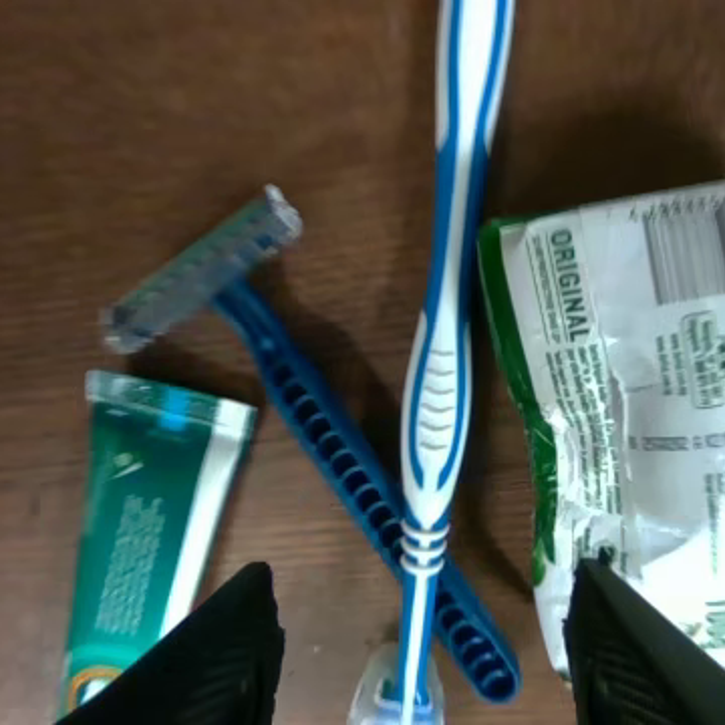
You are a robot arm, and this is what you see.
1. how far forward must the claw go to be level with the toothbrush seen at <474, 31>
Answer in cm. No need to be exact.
6 centimetres.
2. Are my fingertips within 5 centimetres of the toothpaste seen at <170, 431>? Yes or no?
No.
